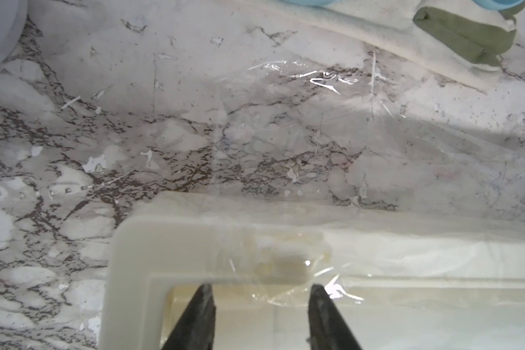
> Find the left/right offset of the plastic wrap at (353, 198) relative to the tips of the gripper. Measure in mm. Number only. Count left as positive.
-70
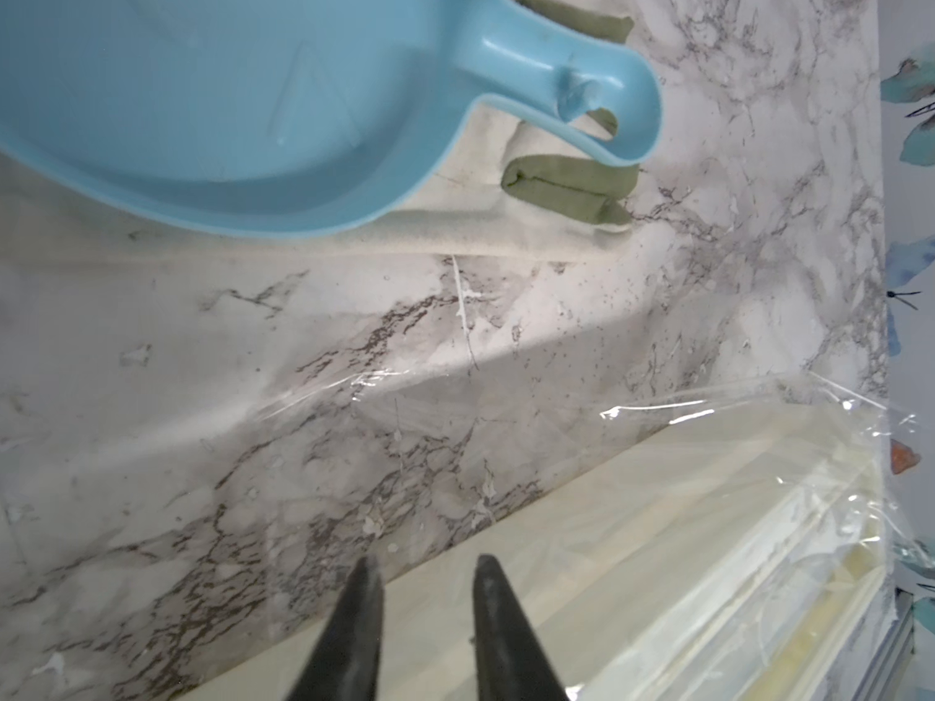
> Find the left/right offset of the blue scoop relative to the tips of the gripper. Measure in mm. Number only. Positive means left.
53
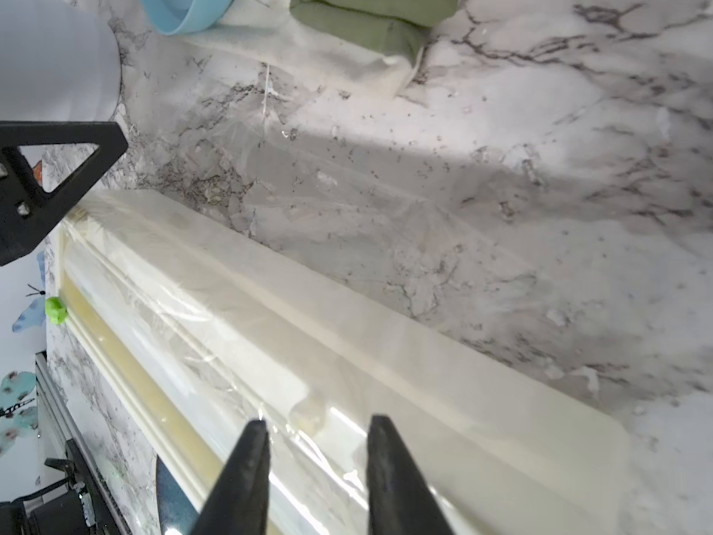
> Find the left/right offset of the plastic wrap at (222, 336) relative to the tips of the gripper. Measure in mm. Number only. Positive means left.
35
